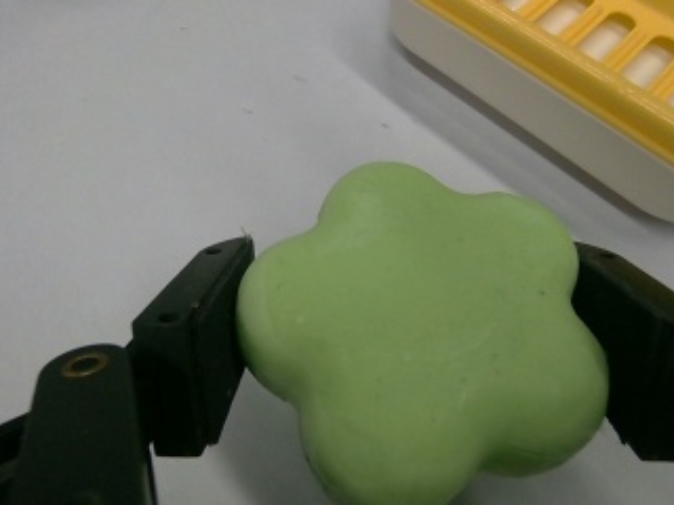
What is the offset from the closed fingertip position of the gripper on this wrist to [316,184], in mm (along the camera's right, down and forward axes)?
(-22, -28, 34)

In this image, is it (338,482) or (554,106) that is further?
(554,106)

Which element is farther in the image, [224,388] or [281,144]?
[281,144]

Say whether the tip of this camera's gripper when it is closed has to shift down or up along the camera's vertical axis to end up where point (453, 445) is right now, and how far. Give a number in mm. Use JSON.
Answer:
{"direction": "down", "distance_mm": 20}

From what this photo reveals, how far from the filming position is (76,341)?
129mm

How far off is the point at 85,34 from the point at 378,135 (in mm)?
122

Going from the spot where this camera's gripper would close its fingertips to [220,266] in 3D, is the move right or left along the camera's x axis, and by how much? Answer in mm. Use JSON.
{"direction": "left", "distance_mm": 36}

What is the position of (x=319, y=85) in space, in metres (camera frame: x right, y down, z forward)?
(-0.006, -0.060, 0.163)

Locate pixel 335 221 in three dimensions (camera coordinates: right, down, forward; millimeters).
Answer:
(0, -5, 80)

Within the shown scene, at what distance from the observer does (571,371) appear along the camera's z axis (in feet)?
0.22

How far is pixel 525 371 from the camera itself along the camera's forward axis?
0.220ft

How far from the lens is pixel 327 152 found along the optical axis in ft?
0.49

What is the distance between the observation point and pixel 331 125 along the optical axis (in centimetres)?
15.5

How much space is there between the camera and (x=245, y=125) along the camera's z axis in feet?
0.52

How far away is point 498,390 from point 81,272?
12.3 centimetres

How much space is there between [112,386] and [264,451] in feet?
0.21

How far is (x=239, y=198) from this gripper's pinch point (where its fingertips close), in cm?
6.1

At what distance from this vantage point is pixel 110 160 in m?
0.15

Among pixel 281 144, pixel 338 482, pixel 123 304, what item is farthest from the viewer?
pixel 281 144

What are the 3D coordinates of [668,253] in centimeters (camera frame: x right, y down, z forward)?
(9.8, 0.0, 12.9)

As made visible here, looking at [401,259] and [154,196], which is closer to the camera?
[401,259]

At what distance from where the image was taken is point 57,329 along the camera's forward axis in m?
0.13

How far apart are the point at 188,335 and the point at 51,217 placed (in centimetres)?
10.6

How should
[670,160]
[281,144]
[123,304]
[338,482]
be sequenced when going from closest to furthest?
[338,482], [670,160], [123,304], [281,144]

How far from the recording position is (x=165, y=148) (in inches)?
6.11

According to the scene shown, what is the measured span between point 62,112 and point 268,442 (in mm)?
133
